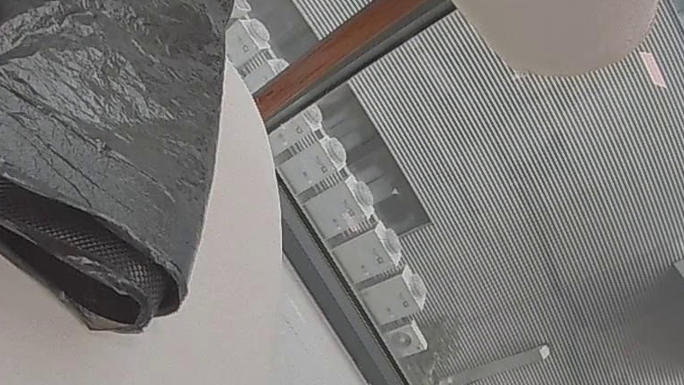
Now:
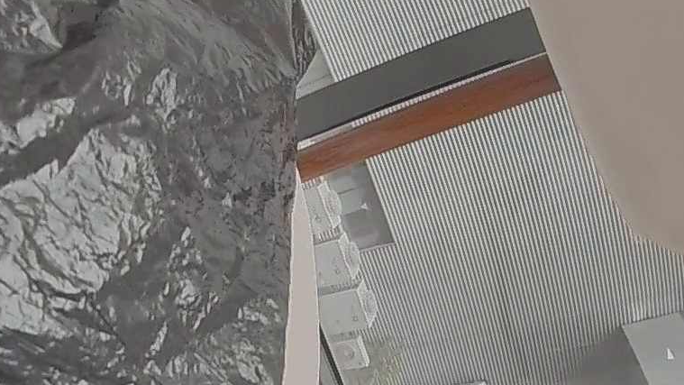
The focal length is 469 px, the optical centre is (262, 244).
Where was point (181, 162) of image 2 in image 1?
[120, 26]
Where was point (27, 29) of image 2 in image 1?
out of view
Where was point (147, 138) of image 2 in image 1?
[99, 21]
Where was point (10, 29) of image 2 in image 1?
out of view
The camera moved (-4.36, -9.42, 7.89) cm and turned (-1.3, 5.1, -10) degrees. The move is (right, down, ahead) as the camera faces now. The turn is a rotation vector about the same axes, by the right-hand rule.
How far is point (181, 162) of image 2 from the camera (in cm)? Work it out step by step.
Same point in image 1: (120, 26)
Lens distortion: too large to triangulate
Estimated depth ≈ 10.8 cm
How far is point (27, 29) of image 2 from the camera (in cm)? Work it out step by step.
Same point in image 1: out of view, so can't triangulate
Estimated depth ≈ 8.0 cm
